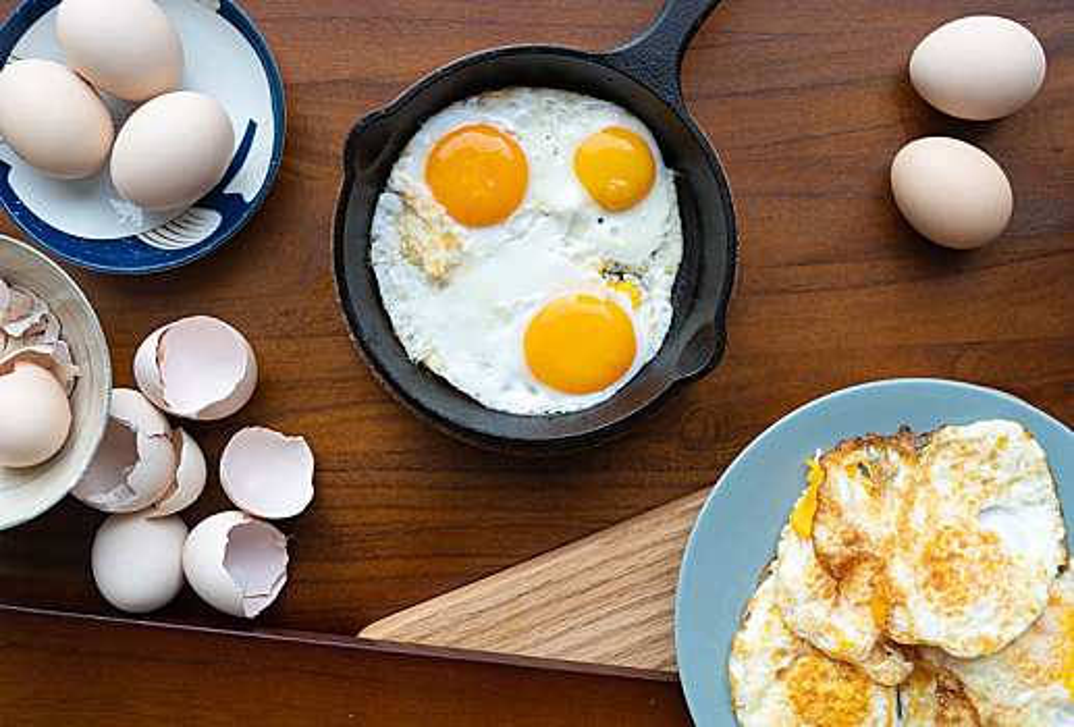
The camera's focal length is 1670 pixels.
<question>Taking depth into account, what's the distance between the wooden cutting board @ (570, 601) and the fried egg @ (528, 250)?</question>
<answer>approximately 0.148 m</answer>
<question>the depth at the egg yolk @ (580, 343)?</question>
<answer>approximately 0.683 m</answer>
<question>Is the broken eggshell piece @ (196, 368) out past 0.5 m from the camera? Answer yes or no.</question>
<answer>yes</answer>
<question>What's the length of the vector from the broken eggshell piece @ (196, 368) to the egg yolk @ (580, 343)?</question>
<answer>approximately 0.160 m</answer>
<question>Depth estimate for the wooden cutting board @ (570, 601), please.</question>
<answer>approximately 0.702 m</answer>
